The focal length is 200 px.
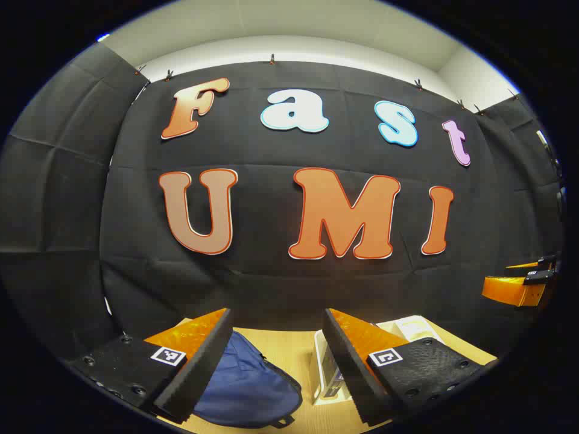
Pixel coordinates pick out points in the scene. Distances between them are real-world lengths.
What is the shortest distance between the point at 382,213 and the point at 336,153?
270mm

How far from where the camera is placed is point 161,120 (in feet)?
1.98

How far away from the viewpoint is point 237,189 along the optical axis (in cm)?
60.3

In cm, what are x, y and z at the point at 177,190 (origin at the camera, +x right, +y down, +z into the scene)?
(-39.3, -10.8, 59.4)

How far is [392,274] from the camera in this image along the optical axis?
65.7cm

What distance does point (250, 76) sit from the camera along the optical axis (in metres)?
0.58

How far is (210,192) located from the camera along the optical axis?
0.59 m

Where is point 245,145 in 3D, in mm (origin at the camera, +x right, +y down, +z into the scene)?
(-145, -278, 604)

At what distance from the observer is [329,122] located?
0.59 meters

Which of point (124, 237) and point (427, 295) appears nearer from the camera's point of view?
point (124, 237)

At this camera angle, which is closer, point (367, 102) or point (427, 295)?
point (367, 102)

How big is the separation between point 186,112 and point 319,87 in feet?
1.82

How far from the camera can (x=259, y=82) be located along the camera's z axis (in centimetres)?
59.3

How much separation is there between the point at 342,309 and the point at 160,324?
83.4 cm

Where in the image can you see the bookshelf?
[329,373]

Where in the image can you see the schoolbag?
(247, 386)

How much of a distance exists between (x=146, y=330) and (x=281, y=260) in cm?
77.8

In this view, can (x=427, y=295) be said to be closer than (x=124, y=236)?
No

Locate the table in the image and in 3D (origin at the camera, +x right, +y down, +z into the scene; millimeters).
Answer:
(295, 349), at (32, 555, 552)

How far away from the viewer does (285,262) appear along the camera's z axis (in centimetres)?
62.9
